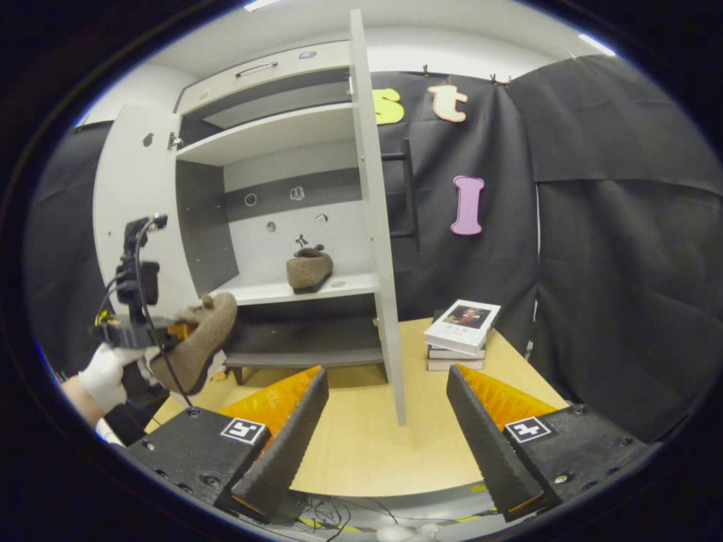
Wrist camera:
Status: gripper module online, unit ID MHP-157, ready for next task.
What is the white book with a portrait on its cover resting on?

Other books

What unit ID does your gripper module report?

Your gripper module reports unit ID MHP-157.

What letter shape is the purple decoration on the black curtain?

A capital letter I

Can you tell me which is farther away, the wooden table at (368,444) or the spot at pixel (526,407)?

the wooden table at (368,444)

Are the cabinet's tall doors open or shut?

Open

